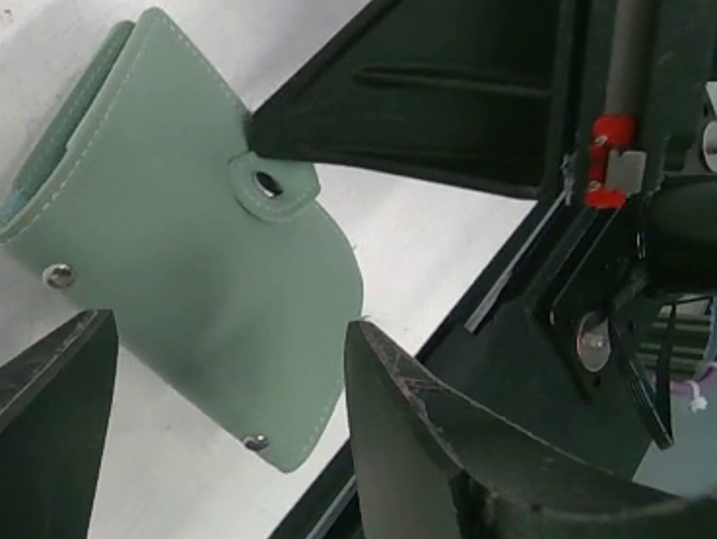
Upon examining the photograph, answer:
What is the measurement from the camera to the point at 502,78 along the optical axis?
0.180 m

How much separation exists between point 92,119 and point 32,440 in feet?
0.271

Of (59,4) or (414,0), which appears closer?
(414,0)

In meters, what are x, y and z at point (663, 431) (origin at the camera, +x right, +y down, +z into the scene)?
(0.150, 0.080, 0.405)

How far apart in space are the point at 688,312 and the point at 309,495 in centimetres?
28.0

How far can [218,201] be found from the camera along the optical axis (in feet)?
0.608

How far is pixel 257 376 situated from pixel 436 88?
82mm

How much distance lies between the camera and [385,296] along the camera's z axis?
0.311 meters

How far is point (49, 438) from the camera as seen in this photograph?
0.103 m

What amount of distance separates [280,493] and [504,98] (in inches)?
6.53

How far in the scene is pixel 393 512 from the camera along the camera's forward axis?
10.1 cm

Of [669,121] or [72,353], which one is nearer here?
[72,353]

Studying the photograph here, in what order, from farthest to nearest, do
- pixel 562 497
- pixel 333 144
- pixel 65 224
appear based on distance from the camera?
pixel 333 144 → pixel 65 224 → pixel 562 497

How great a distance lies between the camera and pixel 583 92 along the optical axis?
0.161 m

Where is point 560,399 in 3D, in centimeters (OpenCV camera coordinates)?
(9.6, 6.3, 38.8)

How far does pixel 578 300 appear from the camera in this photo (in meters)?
0.384

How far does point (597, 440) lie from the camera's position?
0.408 metres

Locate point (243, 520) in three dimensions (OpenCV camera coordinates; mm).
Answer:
(-40, 88, 268)

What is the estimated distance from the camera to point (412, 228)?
0.320 m

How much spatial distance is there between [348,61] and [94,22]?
9.0 cm

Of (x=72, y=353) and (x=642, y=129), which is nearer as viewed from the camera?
(x=72, y=353)

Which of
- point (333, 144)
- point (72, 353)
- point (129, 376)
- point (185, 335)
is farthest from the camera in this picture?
point (129, 376)

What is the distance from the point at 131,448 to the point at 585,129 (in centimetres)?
16.4
